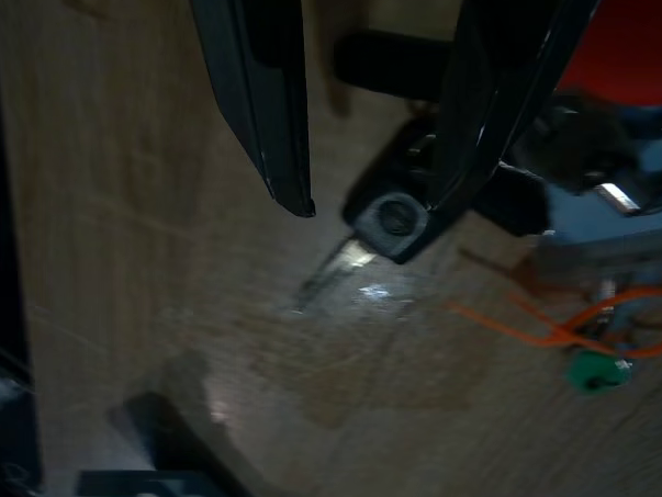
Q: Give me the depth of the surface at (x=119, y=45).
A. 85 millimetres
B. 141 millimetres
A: B. 141 millimetres
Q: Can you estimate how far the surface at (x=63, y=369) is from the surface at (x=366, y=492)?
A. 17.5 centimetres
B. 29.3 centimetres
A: A. 17.5 centimetres
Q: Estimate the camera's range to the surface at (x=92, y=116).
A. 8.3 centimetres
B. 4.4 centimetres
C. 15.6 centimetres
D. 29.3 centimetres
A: C. 15.6 centimetres
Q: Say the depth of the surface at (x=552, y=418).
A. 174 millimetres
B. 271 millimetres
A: A. 174 millimetres
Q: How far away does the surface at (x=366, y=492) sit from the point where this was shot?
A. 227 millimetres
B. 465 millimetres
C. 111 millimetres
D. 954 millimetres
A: A. 227 millimetres
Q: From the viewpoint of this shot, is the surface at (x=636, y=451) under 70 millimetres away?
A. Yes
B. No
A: B. No
